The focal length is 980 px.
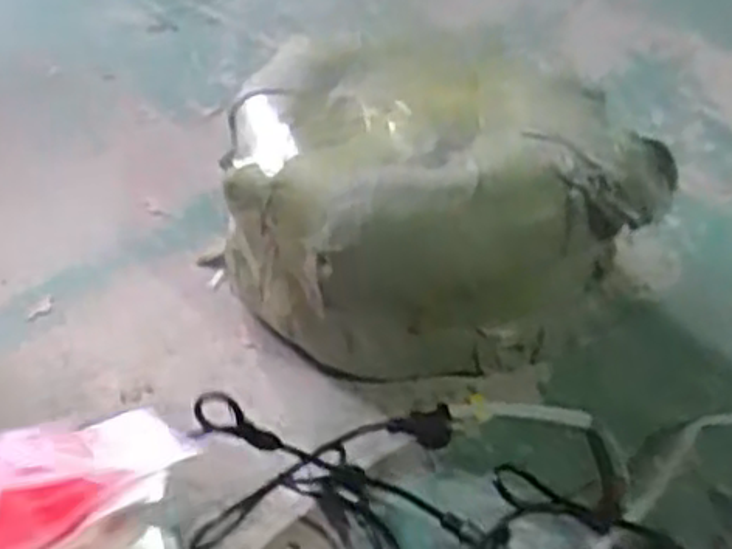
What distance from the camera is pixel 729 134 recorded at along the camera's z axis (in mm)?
1104

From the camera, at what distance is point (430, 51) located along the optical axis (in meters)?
0.86

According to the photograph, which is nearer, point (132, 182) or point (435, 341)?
point (435, 341)

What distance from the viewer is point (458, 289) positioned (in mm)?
724

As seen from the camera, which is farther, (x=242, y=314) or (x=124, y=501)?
(x=242, y=314)

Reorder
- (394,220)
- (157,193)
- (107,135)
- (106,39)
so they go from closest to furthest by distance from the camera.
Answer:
(394,220), (157,193), (107,135), (106,39)

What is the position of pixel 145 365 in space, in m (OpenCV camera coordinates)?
(-0.178, 0.073, 0.784)

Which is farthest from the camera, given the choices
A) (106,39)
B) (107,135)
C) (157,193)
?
(106,39)

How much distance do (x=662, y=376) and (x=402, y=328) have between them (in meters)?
0.24

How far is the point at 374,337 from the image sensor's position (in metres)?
0.75

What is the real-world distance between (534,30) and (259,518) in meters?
0.91

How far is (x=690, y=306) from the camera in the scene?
0.89m

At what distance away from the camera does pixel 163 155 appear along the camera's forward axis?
1.03 metres

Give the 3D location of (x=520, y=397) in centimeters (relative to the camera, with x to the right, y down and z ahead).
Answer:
(12.3, 9.9, 79.1)

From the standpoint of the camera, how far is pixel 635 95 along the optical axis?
119.0cm

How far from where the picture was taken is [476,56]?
87.7 centimetres

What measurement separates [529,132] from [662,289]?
24.0cm

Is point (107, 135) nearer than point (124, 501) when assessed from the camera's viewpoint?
No

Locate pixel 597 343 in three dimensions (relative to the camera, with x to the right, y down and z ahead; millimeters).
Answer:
(199, 59, 850)

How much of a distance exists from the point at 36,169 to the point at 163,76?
19.6 cm

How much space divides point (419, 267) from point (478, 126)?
12.3 cm

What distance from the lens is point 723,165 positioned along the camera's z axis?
104.9 cm

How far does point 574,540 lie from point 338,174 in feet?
0.99
